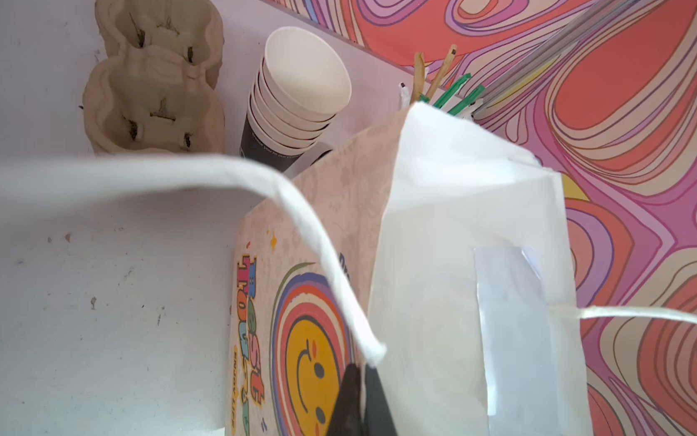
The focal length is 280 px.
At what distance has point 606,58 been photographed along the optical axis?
2.025ft

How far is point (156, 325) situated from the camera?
291 millimetres

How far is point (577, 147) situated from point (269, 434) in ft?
2.69

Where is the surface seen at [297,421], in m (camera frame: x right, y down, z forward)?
(-0.023, 0.089, 0.129)

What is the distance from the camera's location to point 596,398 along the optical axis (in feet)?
1.93

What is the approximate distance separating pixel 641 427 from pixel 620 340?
153 mm

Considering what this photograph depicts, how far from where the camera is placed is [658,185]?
530 mm

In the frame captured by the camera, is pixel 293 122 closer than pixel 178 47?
Yes

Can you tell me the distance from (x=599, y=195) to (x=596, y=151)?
0.312 ft

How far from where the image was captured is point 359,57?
0.61 metres

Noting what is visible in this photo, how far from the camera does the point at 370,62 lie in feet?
2.06

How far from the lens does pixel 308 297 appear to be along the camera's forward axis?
0.426ft

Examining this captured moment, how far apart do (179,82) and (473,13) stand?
63.7cm

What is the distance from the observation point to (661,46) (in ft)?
1.78

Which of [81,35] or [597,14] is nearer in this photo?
[81,35]

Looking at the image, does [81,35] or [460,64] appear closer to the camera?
[81,35]

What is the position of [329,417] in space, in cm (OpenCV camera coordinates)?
(-0.7, 7.3, 10.8)
